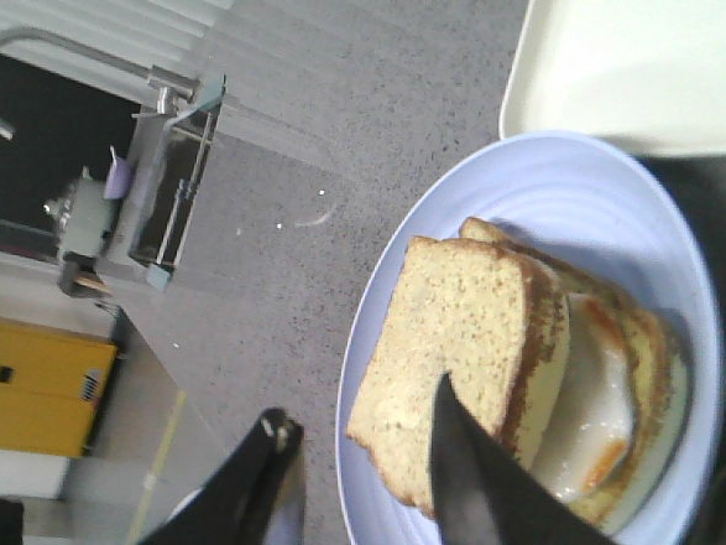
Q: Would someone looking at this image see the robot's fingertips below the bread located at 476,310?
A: Yes.
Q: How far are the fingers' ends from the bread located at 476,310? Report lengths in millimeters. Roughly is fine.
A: 122 mm.
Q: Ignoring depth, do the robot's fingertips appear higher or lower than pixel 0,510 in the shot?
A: Higher.
